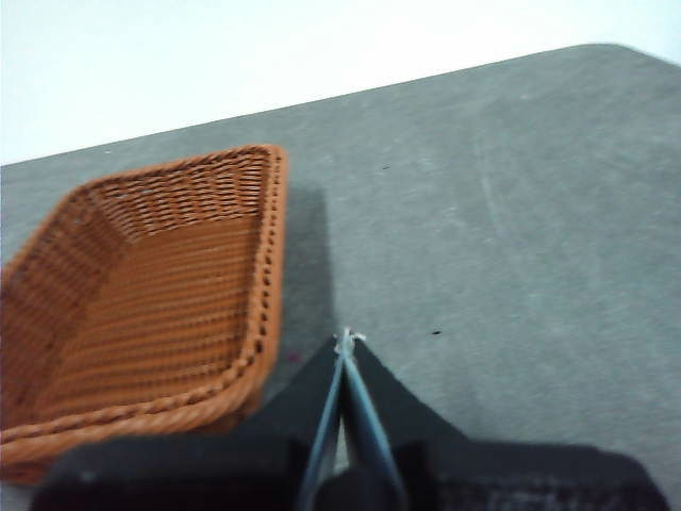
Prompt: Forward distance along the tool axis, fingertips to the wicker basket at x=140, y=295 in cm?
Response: 21.6

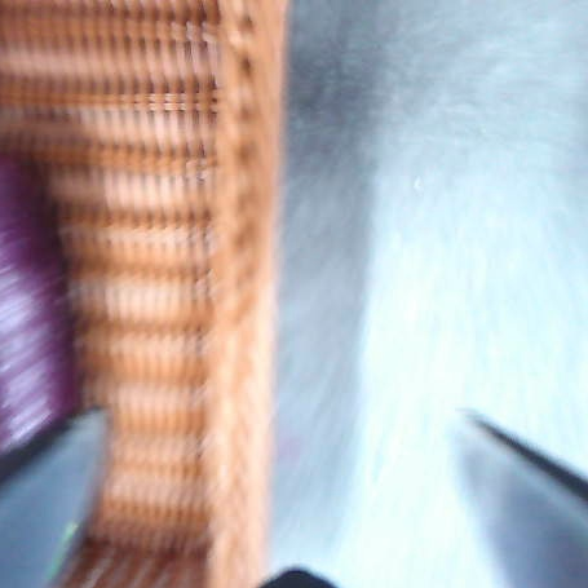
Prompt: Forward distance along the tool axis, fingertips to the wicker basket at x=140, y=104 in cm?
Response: 11.1

